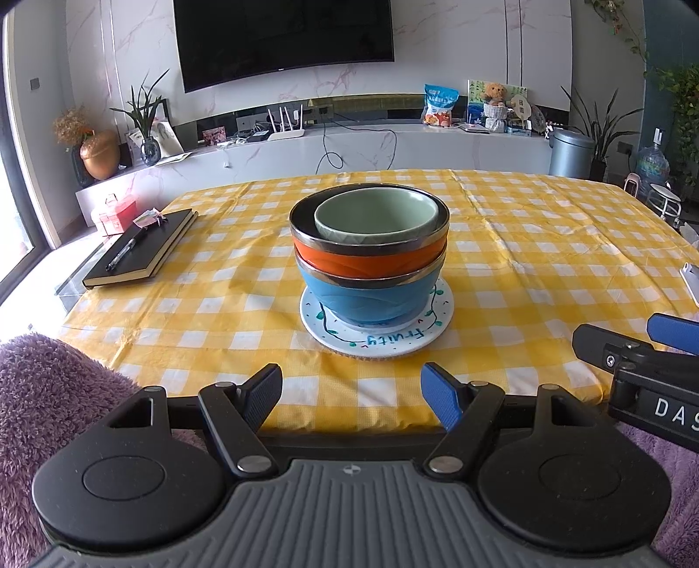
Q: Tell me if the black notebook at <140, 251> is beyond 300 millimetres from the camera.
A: Yes.
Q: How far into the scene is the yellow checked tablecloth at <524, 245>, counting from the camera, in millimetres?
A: Roughly 399 millimetres.
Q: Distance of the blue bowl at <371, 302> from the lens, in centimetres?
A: Roughly 23.4 centimetres.
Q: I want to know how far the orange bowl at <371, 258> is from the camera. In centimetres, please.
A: Roughly 21.1 centimetres.
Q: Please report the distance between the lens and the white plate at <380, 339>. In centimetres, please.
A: Roughly 27.0 centimetres.
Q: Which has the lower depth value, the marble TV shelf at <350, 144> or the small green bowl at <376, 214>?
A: The small green bowl.
